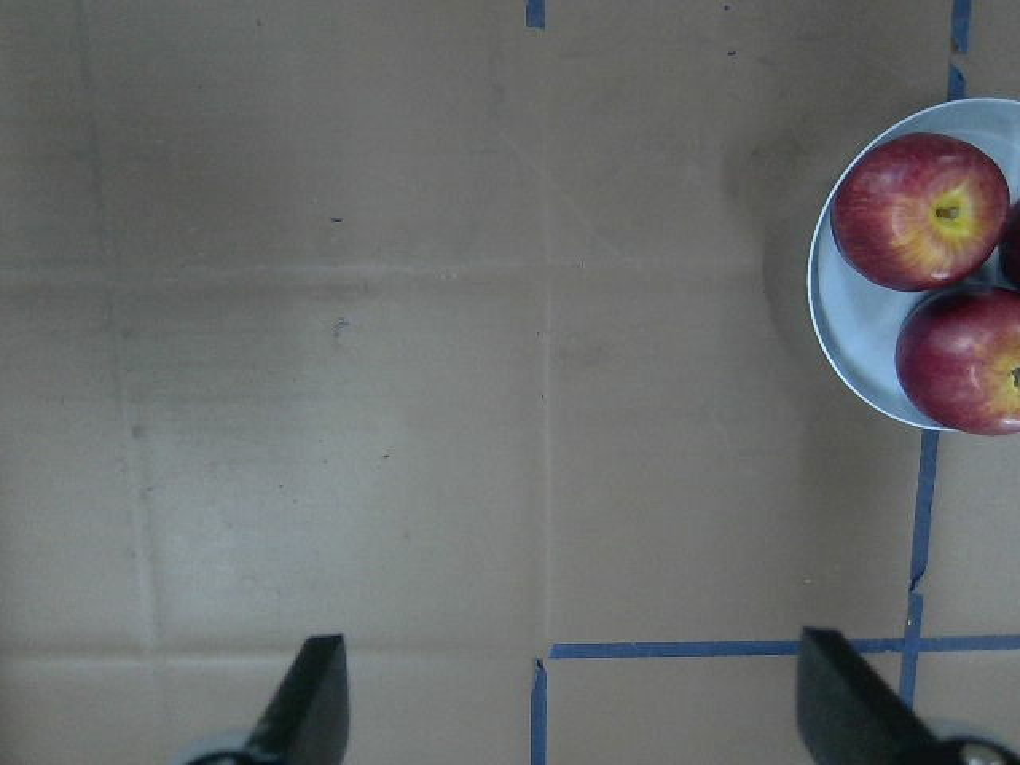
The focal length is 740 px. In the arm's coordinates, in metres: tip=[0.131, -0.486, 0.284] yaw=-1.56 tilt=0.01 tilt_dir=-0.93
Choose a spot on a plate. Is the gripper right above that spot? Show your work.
Plate: at (858, 314)
Spot straight below the gripper: (532, 434)
Gap right in the image ~ 0.190 m
Gap up in the image ~ 0.068 m
Image right, in the arm's axes = (cos(yaw), sin(yaw)) = (cos(-1.56), sin(-1.56)) = (0.011, -1.000)
Image up, in the arm's axes = (-sin(yaw), cos(yaw)) = (1.000, 0.011)
Move = gap right * image right + gap up * image up = 0.190 * (0.011, -1.000) + 0.068 * (1.000, 0.011) = (0.070, -0.189) m
Goal = tip + move = (0.131, -0.486) + (0.070, -0.189) = (0.201, -0.675) m
Length of the move = sqrt(0.070**2 + (-0.189)**2) = 0.202 m
Lined up (within 0.02 m)? 0.202 >= 0.02, so no
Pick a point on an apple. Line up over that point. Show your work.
Apple: at (921, 206)
Spot straight below the gripper: (532, 434)
Gap right in the image ~ 0.188 m
Gap up in the image ~ 0.120 m
Image right, in the arm's axes = (cos(yaw), sin(yaw)) = (cos(-1.56), sin(-1.56)) = (0.011, -1.000)
Image up, in the arm's axes = (-sin(yaw), cos(yaw)) = (1.000, 0.011)
Move = gap right * image right + gap up * image up = 0.188 * (0.011, -1.000) + 0.120 * (1.000, 0.011) = (0.122, -0.187) m
Goal = tip + move = (0.131, -0.486) + (0.122, -0.187) = (0.253, -0.673) m
Length of the move = sqrt(0.122**2 + (-0.187)**2) = 0.223 m
Lined up before moving (within 0.02 m)? 0.223 >= 0.02, so no
